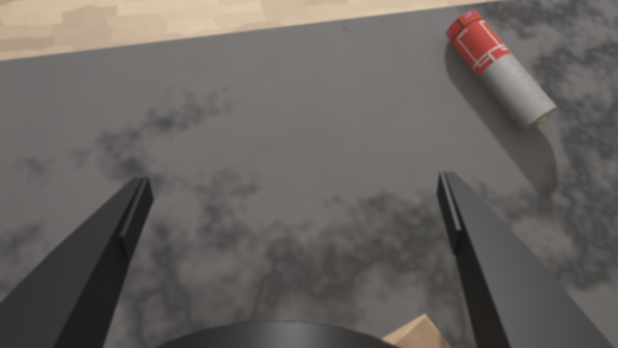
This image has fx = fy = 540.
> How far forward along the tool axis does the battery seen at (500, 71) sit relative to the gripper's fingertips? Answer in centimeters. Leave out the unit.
11.4
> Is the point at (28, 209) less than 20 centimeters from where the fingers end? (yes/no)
Yes.
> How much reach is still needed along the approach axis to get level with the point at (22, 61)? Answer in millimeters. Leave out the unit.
98
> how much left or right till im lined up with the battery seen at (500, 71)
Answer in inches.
right: 4.1
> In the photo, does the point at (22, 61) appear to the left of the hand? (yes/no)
Yes.
